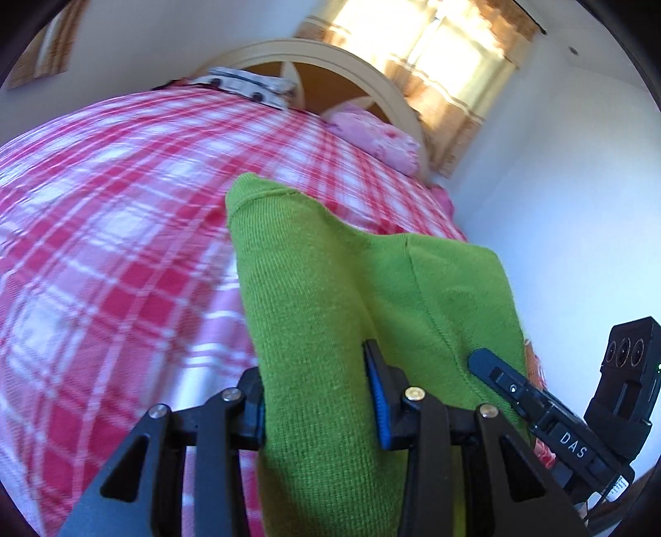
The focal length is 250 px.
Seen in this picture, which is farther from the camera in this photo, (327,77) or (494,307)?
(327,77)

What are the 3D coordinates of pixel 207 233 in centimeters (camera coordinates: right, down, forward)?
(-14.2, -6.0, 28.4)

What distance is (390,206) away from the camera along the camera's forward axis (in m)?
0.694

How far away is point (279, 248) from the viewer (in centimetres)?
13.3

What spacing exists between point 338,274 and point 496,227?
2095 mm

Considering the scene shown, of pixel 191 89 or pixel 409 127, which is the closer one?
pixel 191 89

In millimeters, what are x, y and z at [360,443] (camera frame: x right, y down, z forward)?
(13, 56, 75)

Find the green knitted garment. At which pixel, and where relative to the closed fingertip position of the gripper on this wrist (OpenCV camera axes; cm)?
(331,289), offset (0.4, -3.1, -1.1)

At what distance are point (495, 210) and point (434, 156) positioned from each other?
690 millimetres

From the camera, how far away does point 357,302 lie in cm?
12.8

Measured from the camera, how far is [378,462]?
2.89 inches

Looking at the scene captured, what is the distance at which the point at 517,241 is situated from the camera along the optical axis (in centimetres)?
142.6

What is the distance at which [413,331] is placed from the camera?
15.8 centimetres

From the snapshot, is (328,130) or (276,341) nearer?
(276,341)

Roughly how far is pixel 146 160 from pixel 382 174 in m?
0.893

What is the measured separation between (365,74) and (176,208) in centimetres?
166.3

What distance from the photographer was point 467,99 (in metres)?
1.276

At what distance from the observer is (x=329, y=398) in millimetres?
83
